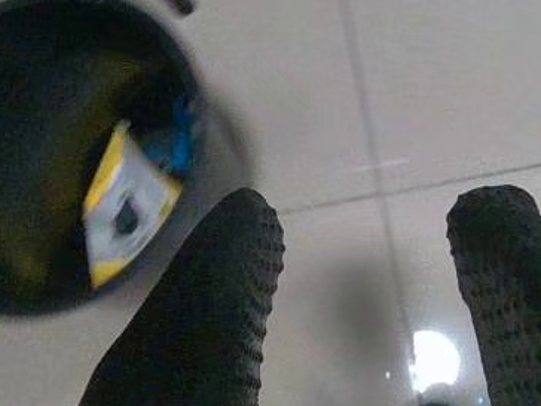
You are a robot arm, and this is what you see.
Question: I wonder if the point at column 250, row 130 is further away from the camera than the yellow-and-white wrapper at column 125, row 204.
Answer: Yes

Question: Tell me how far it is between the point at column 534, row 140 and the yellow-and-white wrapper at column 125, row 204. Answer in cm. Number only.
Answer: 40.8

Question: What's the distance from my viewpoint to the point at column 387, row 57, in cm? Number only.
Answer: 64.2

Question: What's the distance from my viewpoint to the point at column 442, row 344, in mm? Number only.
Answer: 579

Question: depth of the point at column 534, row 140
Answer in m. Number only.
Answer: 0.596

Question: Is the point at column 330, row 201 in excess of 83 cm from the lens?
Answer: No

